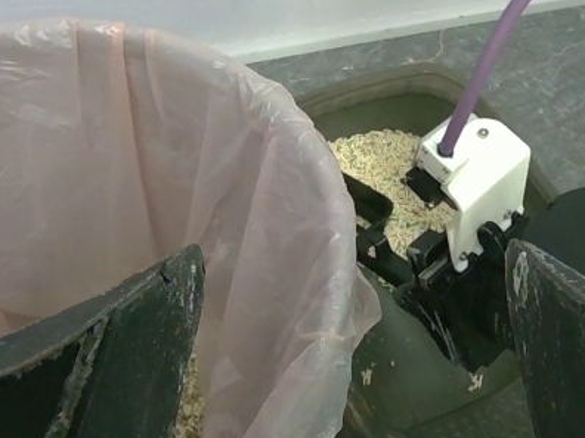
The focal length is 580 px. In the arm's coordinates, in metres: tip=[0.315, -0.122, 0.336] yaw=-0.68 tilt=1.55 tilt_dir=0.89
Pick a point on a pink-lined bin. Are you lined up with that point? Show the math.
Pink-lined bin: at (58, 155)
Where the gripper would land if it went straight down: (342, 346)
Gap right in the picture ≈ -0.152 m
Gap up in the picture ≈ 0.129 m
Picture right, in the arm's axes = (cos(yaw), sin(yaw)) = (cos(-0.68), sin(-0.68)) = (0.778, -0.629)
Picture up, in the arm's axes = (-sin(yaw), cos(yaw)) = (0.629, 0.778)
Move = gap right × picture right + gap up × picture up = -0.152 × (0.778, -0.629) + 0.129 × (0.629, 0.778) = (-0.037, 0.196) m
New position = tip + move = (0.315, -0.122) + (-0.037, 0.196) = (0.278, 0.074) m
Distance to move = √((-0.037)² + 0.196²) = 0.199 m
Lined up (within 0.02 m)? 0.199 ≥ 0.02, so no
